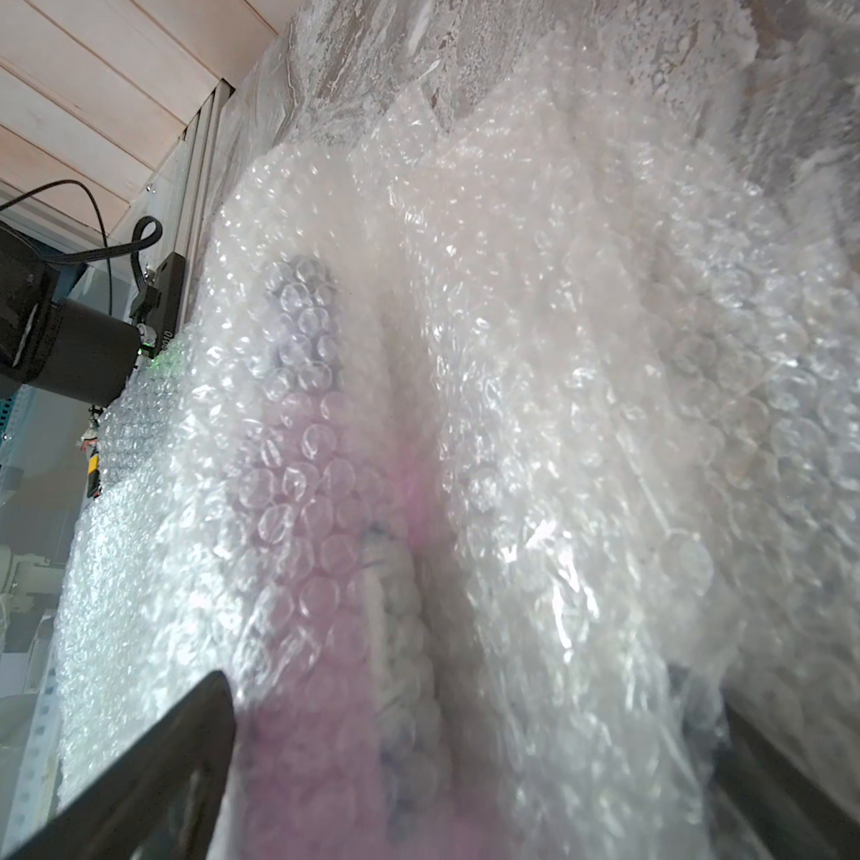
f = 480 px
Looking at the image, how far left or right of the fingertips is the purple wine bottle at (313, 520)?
35 mm left.
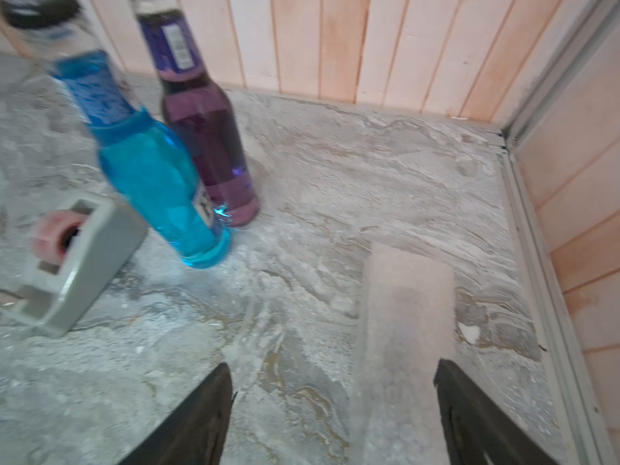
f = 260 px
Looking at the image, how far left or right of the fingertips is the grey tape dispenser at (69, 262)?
242 mm left.
